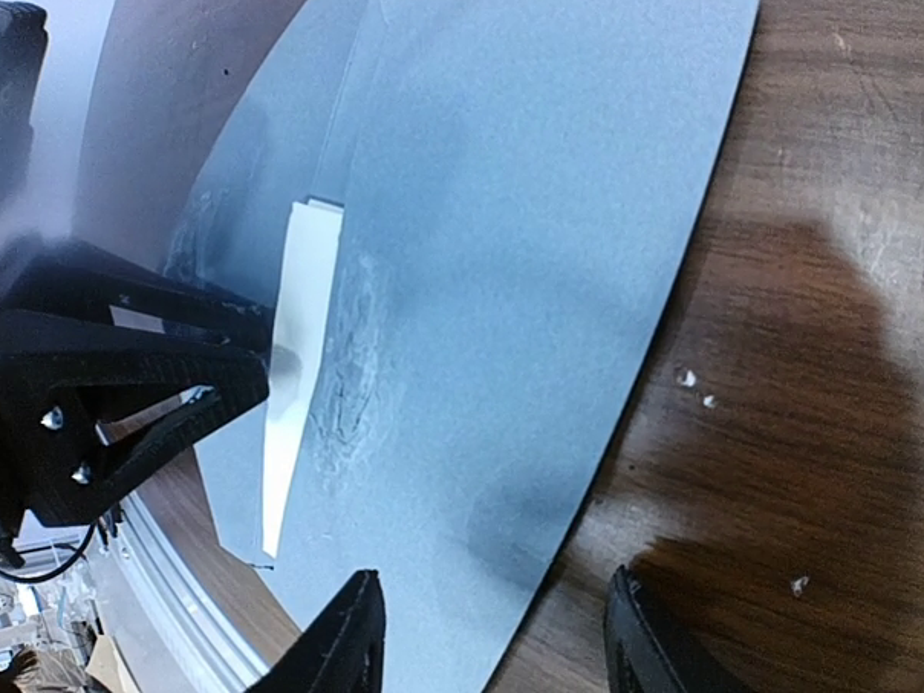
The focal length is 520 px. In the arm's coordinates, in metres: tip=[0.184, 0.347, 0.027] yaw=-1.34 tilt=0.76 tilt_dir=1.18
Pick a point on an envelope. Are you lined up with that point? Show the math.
Envelope: pixel (511, 133)
Where the gripper would land if lowered vertically: (532, 574)
Offset right in the picture ~ -0.002 m
Offset up in the picture ~ 0.093 m
Picture right, in the arm's axes = (cos(yaw), sin(yaw)) = (cos(-1.34), sin(-1.34)) = (0.229, -0.973)
Picture up, in the arm's axes = (-sin(yaw), cos(yaw)) = (0.973, 0.229)
Move = offset right * picture right + offset up * picture up = -0.002 * (0.229, -0.973) + 0.093 * (0.973, 0.229) = (0.090, 0.023) m
Target = tip + move = (0.184, 0.347) + (0.090, 0.023) = (0.274, 0.370) m
Distance to move = sqrt(0.090**2 + 0.023**2) = 0.093 m
Lined up (within 0.02 m)? 0.093 >= 0.02, so no
